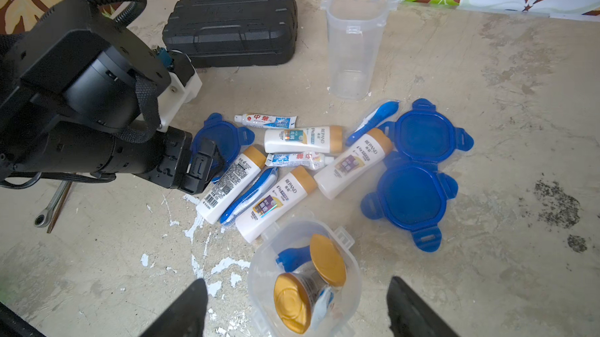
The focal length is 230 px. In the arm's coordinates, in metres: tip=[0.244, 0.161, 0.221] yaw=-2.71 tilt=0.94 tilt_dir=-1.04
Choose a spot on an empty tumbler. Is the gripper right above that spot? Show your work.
Empty tumbler: pixel (356, 40)
Where the gripper would land: (312, 288)
Gap right in the picture ≈ 0.062 m
Gap up in the picture ≈ 0.251 m
Picture right, in the arm's axes = (cos(yaw), sin(yaw)) = (cos(-2.71), sin(-2.71)) = (-0.908, -0.418)
Picture up, in the arm's axes = (-sin(yaw), cos(yaw)) = (0.418, -0.908)
Move = gap right × picture right + gap up × picture up = 0.062 × (-0.908, -0.418) + 0.251 × (0.418, -0.908) = (0.049, -0.254) m
New position = tip + move = (0.244, 0.161) + (0.049, -0.254) = (0.293, -0.093) m
Distance to move = √(0.049² + (-0.254)²) = 0.259 m
Lined up (within 0.02 m)? 0.259 ≥ 0.02, so no
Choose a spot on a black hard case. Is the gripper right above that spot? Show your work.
Black hard case: pixel (232, 25)
Where the gripper would land: (312, 288)
Gap right in the picture ≈ -0.133 m
Gap up in the picture ≈ 0.384 m
Picture right, in the arm's axes = (cos(yaw), sin(yaw)) = (cos(-2.71), sin(-2.71)) = (-0.908, -0.418)
Picture up, in the arm's axes = (-sin(yaw), cos(yaw)) = (0.418, -0.908)
Move = gap right × picture right + gap up × picture up = -0.133 × (-0.908, -0.418) + 0.384 × (0.418, -0.908) = (0.281, -0.293) m
New position = tip + move = (0.244, 0.161) + (0.281, -0.293) = (0.525, -0.132) m
Distance to move = √(0.281² + (-0.293)²) = 0.406 m
Lined up (within 0.02 m)? 0.406 ≥ 0.02, so no
